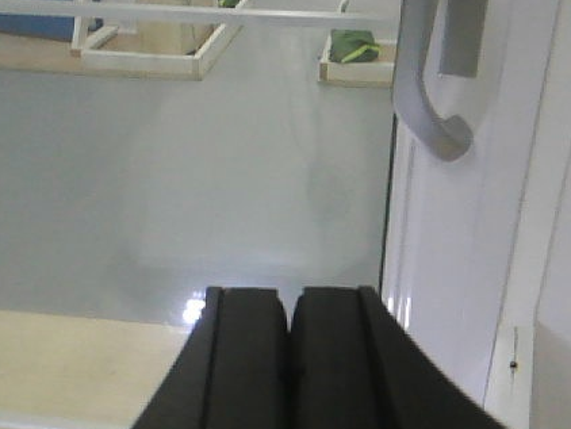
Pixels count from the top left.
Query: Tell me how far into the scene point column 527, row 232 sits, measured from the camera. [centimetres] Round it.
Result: Around 57 cm.
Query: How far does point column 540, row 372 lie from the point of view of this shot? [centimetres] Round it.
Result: Somewhere near 64 cm.
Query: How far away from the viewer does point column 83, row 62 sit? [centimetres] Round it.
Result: 56 cm.
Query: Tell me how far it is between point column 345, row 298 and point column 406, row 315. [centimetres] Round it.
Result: About 53 cm.
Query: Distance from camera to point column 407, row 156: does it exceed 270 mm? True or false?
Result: True
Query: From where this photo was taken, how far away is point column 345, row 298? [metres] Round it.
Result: Depth: 0.11 m.
